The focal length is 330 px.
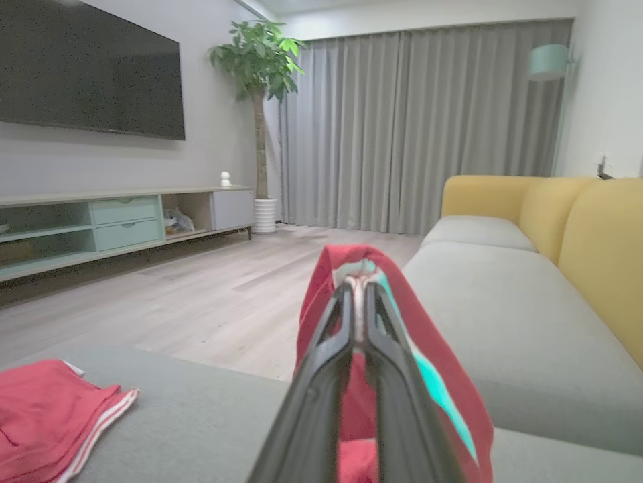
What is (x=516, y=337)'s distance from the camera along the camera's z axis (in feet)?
1.910

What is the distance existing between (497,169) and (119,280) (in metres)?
3.300

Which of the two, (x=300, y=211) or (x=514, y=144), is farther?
(x=300, y=211)

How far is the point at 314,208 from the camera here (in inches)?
160.24

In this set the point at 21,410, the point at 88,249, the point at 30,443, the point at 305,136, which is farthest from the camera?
the point at 305,136

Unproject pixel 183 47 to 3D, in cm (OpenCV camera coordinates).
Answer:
(-109.3, -154.9, 286.0)

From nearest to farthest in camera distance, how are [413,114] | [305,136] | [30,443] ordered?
[30,443]
[413,114]
[305,136]

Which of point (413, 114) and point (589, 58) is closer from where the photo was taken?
point (589, 58)

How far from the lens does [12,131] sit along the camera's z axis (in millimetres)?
1894

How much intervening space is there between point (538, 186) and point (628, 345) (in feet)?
5.120

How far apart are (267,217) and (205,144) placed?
85.9 centimetres

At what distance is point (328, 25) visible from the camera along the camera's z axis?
11.956 feet

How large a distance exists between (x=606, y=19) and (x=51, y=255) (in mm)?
3594

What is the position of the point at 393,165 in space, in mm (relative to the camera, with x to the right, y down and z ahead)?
(788, -827, 3613)

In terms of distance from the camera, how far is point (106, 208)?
6.655 feet

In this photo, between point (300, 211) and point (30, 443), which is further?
point (300, 211)

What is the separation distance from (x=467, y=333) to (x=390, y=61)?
354.2cm

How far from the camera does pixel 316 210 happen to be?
4058mm

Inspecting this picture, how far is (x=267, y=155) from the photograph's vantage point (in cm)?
392.2

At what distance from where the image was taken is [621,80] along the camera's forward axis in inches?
62.52

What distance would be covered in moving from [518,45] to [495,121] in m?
0.680

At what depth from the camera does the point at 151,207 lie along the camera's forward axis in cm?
228.4

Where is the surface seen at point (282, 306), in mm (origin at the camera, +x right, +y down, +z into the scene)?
(-191, 324, 1642)
